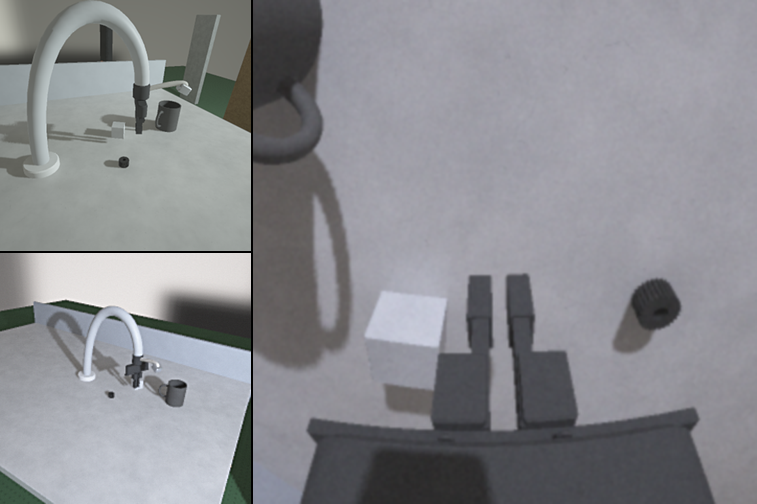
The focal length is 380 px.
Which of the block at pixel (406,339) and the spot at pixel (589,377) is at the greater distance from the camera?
spot at pixel (589,377)
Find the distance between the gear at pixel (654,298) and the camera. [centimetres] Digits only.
22
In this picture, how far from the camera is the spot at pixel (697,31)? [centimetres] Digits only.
15
